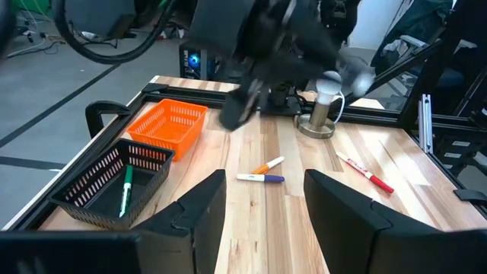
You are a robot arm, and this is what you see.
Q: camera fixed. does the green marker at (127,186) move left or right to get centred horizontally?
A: Right.
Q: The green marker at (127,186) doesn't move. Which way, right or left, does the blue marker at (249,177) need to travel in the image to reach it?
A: Left.
